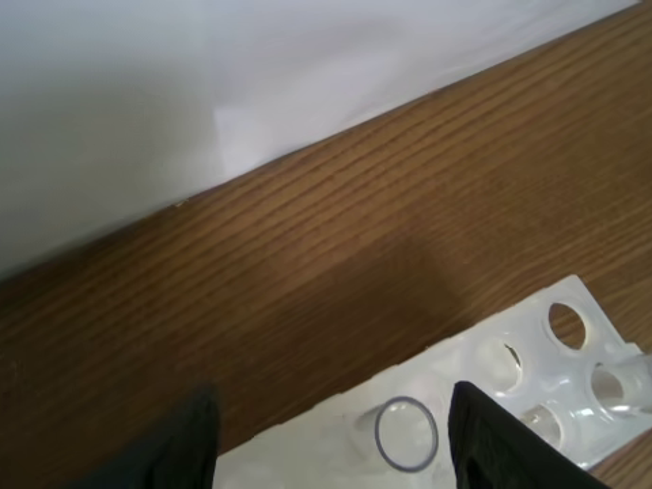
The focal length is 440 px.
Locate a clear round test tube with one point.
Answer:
[405,433]

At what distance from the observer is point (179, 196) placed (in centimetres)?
25.6

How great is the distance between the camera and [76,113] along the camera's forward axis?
17.9cm

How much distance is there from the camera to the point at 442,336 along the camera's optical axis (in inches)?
9.49

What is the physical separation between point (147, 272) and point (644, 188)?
1.059ft

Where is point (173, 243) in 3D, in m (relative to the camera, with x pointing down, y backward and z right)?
(0.000, -0.249, -0.086)

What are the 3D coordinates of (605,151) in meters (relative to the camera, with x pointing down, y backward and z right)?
(-0.065, -0.303, 0.196)

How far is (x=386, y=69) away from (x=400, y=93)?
29 mm

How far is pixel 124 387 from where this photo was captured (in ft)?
0.714

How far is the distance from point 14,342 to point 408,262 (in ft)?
0.695

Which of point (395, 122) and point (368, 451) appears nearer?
point (368, 451)

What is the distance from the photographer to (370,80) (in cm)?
26.5

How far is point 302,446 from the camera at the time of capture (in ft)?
0.435

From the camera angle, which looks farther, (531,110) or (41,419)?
(531,110)

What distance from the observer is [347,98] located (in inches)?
10.49

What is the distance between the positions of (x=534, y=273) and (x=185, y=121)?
0.701 ft

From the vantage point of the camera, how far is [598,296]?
25.8 cm
